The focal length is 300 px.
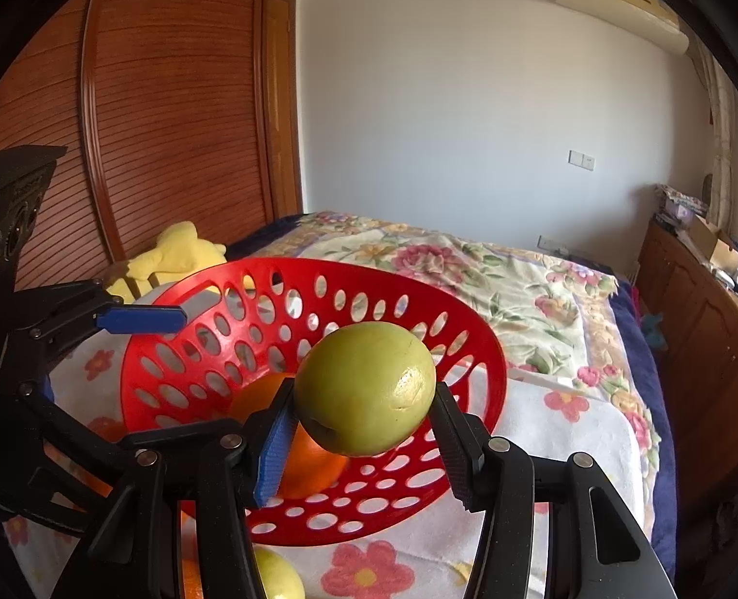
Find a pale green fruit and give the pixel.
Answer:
[280,586]

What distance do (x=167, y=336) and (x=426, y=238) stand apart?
1.089 metres

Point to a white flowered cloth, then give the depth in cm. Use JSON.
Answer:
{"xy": [555, 447], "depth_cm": 19.5}

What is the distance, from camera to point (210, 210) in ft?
2.985

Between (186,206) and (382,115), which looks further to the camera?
(382,115)

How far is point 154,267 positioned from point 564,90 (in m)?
2.037

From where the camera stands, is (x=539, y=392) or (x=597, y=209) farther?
(x=597, y=209)

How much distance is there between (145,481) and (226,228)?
1114 millimetres

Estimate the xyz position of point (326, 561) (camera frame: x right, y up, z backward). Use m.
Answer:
(-0.026, -0.165, -0.133)

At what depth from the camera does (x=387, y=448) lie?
87 mm

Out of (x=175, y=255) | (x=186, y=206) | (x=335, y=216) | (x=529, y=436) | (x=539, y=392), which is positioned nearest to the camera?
(x=529, y=436)

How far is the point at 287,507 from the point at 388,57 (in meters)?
2.076

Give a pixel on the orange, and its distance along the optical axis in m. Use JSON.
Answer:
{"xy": [314, 465], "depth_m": 0.137}

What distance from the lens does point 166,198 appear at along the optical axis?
2.383 ft

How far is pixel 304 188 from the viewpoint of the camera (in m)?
2.201

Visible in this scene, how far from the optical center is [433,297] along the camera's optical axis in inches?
9.00

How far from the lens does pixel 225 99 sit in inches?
31.05

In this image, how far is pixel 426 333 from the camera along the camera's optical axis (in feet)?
0.756

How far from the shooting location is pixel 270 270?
261mm

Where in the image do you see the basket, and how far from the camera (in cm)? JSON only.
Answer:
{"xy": [469, 344], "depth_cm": 18.6}

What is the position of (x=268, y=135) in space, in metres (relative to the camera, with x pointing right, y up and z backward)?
(-0.404, 0.667, -1.026)

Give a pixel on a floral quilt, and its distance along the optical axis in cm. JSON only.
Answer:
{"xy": [517, 278], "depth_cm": 95.2}
